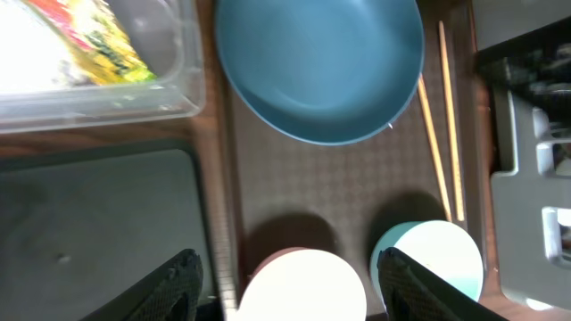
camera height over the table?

approximately 29.7 cm

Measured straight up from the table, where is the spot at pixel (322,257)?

approximately 4.1 cm

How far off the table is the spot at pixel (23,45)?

approximately 1.7 cm

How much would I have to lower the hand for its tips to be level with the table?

approximately 20.4 cm

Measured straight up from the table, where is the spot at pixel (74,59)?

approximately 2.2 cm

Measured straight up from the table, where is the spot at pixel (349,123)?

approximately 2.2 cm

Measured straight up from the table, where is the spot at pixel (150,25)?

approximately 0.0 cm

